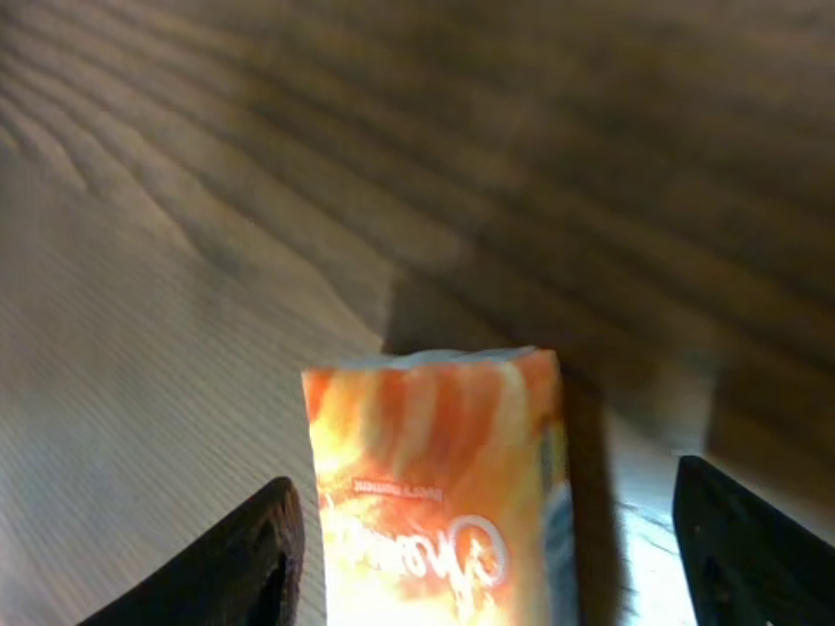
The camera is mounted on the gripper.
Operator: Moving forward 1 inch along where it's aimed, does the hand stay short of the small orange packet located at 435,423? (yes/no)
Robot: No
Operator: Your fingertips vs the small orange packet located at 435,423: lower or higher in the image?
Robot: Lower
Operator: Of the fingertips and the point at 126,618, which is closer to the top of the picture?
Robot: The fingertips
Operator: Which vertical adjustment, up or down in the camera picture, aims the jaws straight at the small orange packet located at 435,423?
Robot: up
